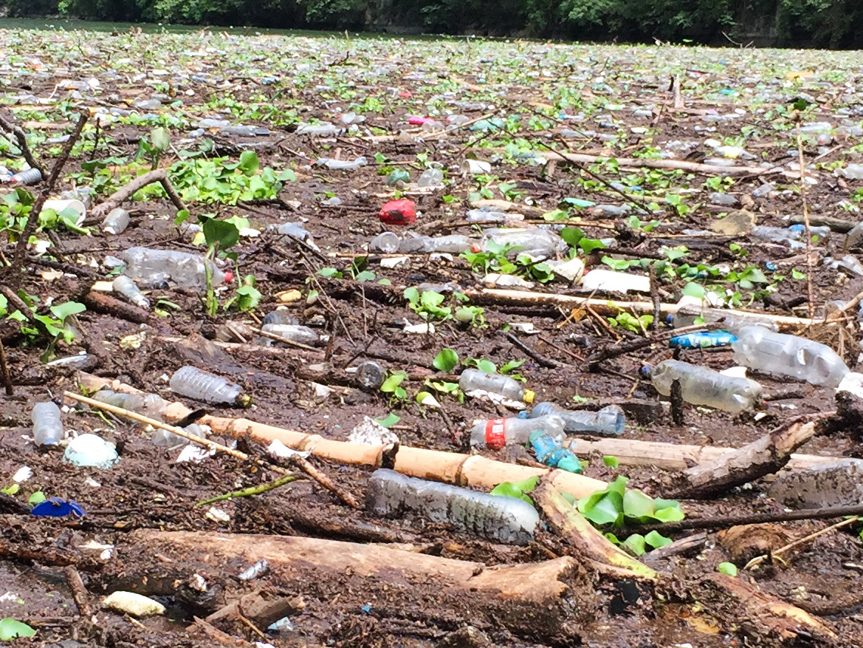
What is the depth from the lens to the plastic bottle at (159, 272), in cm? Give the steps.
Edge pixels: (113, 258), (219, 274)
True size across the view ≈ 34.1 cm
Size in pixels = √((219 − 113)² + (274 − 258)²) = 107 px
Focal length ≈ 1410 px
Depth = focal length × true size ÷ size in pixels = 1410 × 34.1 ÷ 107 = 449.4 cm
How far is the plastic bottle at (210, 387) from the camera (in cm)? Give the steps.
Edge pixels: (169, 377), (237, 399)
True size across the view ≈ 17.2 cm
Size in pixels = √((237 − 169)² + (399 − 377)²) = 71 px
Depth = focal length × true size ÷ size in pixels = 1410 × 17.2 ÷ 71 = 341.6 cm
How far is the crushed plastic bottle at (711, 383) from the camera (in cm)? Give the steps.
Edge pixels: (650, 379), (758, 397)
True size across the view ≈ 27.5 cm
Size in pixels = √((758 − 650)² + (397 − 379)²) = 109 px
Depth = focal length × true size ÷ size in pixels = 1410 × 27.5 ÷ 109 = 355.7 cm
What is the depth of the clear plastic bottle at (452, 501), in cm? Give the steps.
Edge pixels: (365, 488), (538, 526)
True size across the view ≈ 34.1 cm
Size in pixels = √((538 − 365)² + (526 − 488)²) = 177 px
Depth = focal length × true size ÷ size in pixels = 1410 × 34.1 ÷ 177 = 271.6 cm
